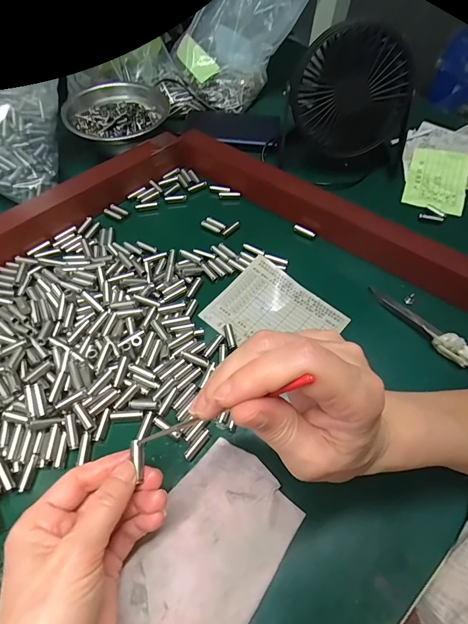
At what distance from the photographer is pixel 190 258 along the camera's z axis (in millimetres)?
361

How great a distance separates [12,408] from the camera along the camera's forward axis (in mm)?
272

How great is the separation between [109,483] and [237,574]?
10.1 cm

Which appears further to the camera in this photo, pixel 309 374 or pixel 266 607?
pixel 266 607

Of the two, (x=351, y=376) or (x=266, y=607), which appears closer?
(x=351, y=376)

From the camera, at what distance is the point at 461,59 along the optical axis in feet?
4.801

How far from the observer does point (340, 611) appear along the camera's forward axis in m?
0.218

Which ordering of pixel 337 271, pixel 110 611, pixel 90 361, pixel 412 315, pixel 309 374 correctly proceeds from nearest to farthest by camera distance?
pixel 309 374, pixel 110 611, pixel 90 361, pixel 412 315, pixel 337 271

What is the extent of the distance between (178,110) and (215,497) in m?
0.480

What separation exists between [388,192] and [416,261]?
0.453 ft

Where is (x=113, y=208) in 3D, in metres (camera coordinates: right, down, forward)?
(-0.135, -0.116, 0.408)

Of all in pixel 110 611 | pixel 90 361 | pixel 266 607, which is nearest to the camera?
pixel 110 611

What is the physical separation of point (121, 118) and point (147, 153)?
66mm

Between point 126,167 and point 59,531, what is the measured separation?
0.347m

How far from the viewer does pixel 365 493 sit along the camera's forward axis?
0.257 meters

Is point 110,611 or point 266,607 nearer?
point 110,611

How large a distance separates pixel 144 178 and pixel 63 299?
0.593 feet

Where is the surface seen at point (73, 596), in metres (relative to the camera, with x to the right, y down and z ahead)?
(-0.072, 0.128, 0.165)

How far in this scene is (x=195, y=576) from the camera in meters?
0.228

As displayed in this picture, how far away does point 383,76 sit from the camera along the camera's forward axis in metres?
0.378

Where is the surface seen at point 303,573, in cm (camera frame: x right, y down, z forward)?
(4.3, 16.2, 22.7)

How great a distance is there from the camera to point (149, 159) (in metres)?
0.415

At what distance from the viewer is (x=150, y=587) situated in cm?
22.5
